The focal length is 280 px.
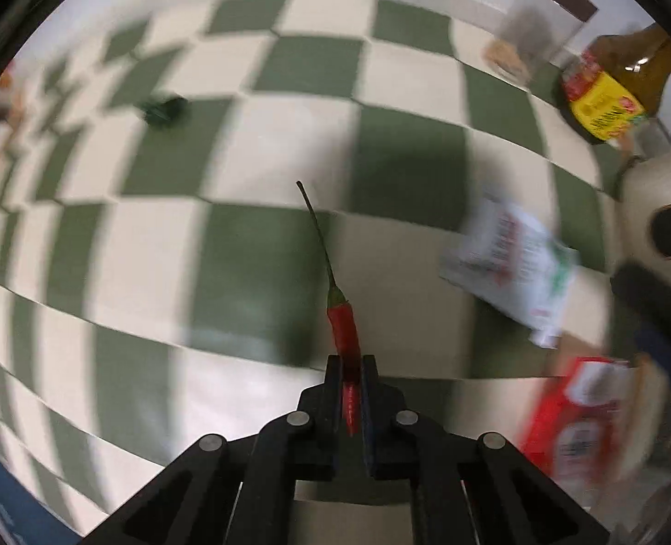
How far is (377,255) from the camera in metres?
0.129

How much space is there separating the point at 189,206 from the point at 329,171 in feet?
0.239

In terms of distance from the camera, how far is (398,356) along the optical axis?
0.121 m

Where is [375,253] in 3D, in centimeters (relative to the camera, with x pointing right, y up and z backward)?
(1.8, 0.9, -12.9)

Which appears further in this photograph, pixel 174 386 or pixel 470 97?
pixel 470 97

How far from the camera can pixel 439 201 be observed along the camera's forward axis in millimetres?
136

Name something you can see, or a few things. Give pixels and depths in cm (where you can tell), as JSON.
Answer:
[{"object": "red chili pepper", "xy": [344, 331]}, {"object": "small dark green scrap", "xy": [165, 111], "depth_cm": 13.8}, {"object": "green-and-white checked tablecloth", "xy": [273, 129], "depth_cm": 13.7}, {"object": "white-and-green sachet", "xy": [512, 258], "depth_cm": 13.3}]

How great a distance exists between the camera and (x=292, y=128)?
5.40 inches

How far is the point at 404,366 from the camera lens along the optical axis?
121 millimetres

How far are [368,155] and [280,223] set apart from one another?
5.7cm

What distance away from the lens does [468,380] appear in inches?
4.78

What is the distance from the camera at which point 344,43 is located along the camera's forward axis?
0.154 meters

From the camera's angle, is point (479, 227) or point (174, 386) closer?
point (174, 386)

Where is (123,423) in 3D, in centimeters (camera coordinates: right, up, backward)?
(-11.8, -8.0, -10.7)

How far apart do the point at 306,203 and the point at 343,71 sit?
0.098 m

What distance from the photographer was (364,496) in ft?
0.366

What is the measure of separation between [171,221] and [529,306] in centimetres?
19.5
